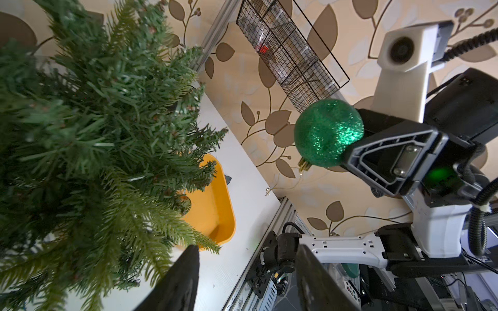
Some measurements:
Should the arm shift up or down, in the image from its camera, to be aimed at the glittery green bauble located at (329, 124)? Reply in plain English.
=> The gripper should go up.
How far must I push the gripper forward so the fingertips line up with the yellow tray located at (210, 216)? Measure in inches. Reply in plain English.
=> Estimated 12.4 in.
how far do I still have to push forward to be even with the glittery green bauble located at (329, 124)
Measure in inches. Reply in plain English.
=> The glittery green bauble located at (329, 124): 2.9 in.
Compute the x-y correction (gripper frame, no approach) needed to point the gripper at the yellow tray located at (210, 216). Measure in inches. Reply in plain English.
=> Go 4.4 in to the left and 11.4 in down.
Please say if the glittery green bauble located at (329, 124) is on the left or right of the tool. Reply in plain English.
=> Pretty sure it's right.
